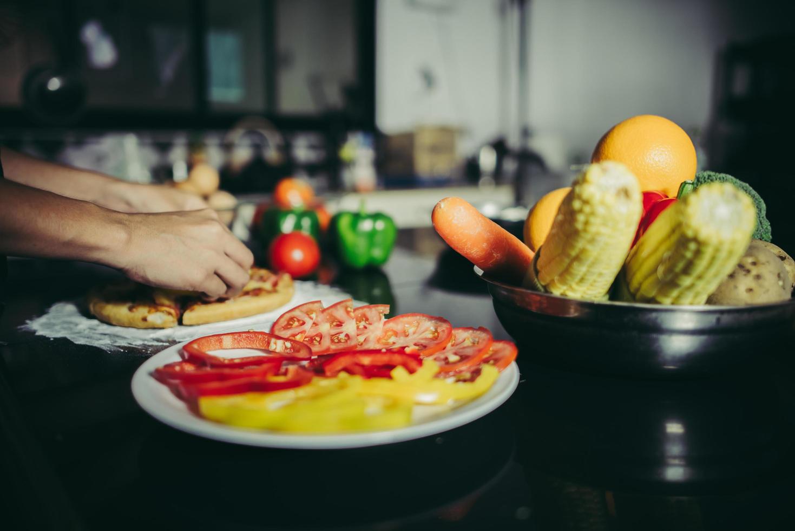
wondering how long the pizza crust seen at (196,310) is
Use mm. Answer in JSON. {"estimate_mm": 216}
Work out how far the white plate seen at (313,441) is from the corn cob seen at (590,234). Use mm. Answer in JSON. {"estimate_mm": 215}
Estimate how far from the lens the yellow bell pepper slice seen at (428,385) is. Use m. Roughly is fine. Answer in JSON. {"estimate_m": 0.48}
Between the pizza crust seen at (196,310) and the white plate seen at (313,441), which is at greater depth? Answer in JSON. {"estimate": "pizza crust"}
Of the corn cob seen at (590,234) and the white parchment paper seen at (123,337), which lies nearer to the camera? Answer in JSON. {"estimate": "corn cob"}
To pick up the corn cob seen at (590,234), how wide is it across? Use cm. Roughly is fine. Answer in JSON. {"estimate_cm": 5}
